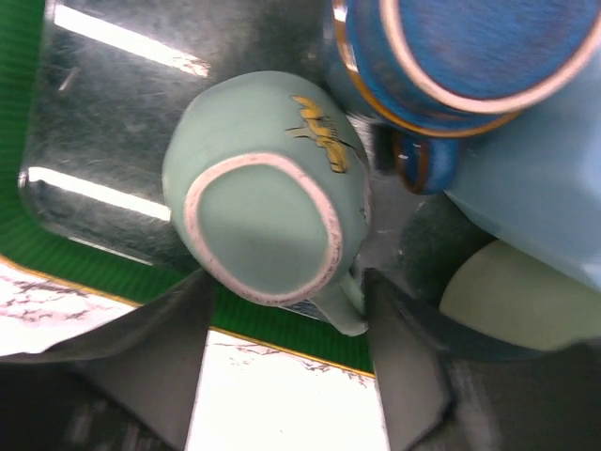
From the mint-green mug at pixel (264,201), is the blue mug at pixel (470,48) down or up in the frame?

up

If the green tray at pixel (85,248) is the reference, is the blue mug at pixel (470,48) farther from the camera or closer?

closer

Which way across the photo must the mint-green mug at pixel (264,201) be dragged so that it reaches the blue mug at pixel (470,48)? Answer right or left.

right

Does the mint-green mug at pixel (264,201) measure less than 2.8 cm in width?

Nope

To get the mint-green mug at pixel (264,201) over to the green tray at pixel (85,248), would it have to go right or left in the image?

left

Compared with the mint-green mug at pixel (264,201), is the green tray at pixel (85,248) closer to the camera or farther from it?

farther

